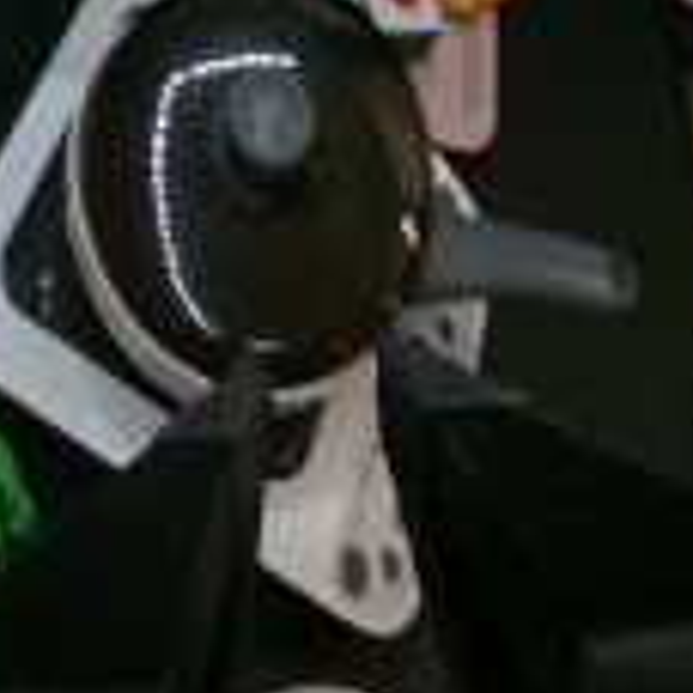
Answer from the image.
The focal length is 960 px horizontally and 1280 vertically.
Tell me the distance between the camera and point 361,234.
280 millimeters

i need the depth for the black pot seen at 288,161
263 millimeters

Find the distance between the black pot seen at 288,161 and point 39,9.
146 millimeters

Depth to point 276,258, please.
270 millimeters

